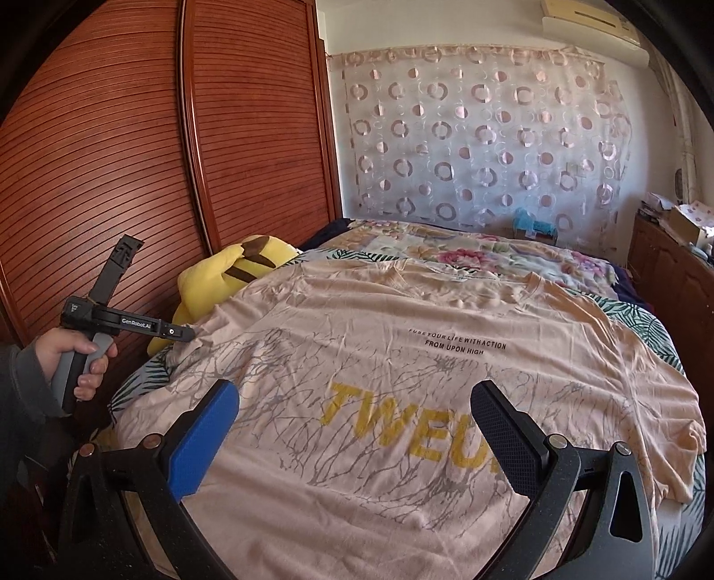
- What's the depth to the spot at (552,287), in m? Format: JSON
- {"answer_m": 0.311}
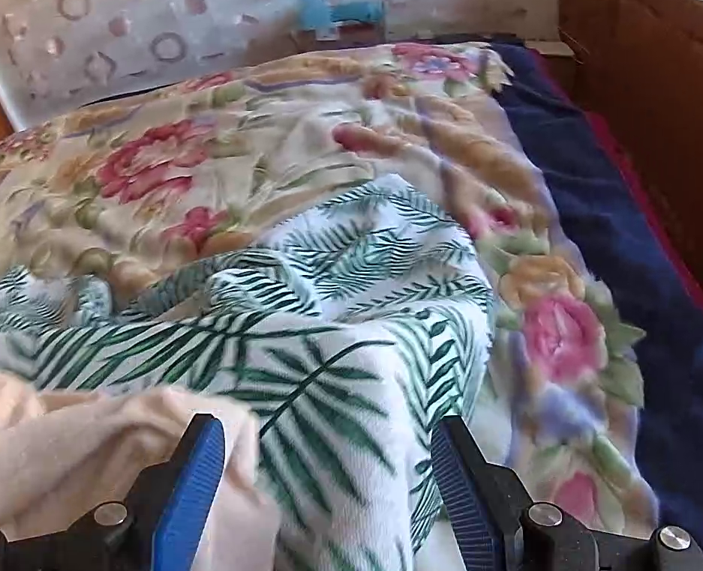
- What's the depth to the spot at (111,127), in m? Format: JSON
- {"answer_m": 0.917}
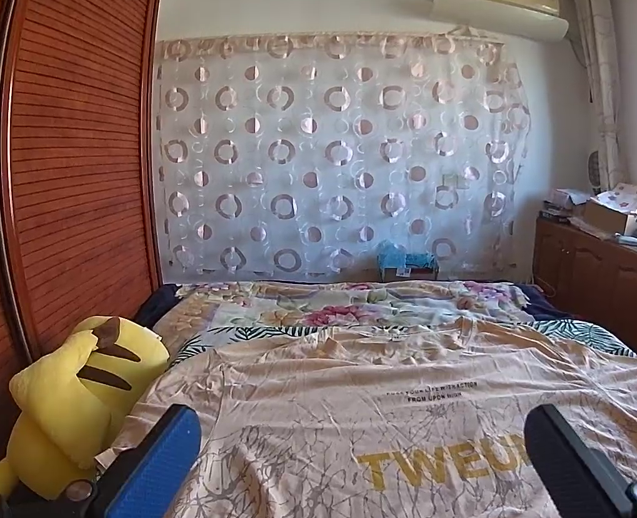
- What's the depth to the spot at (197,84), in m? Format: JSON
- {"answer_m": 1.863}
